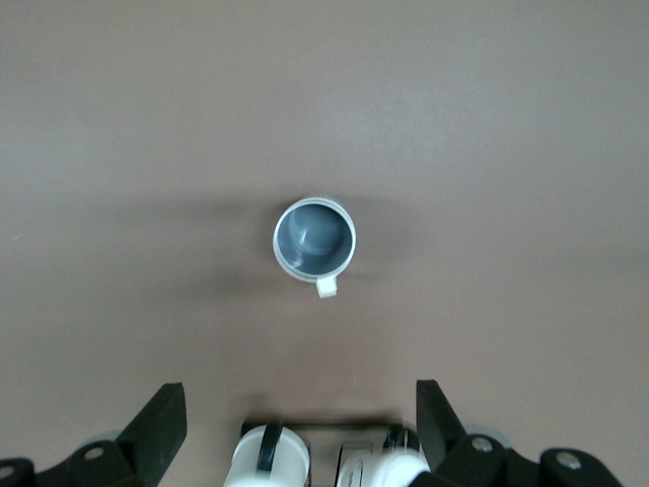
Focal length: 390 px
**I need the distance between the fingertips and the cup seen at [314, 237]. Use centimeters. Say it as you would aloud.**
thirty-three centimetres

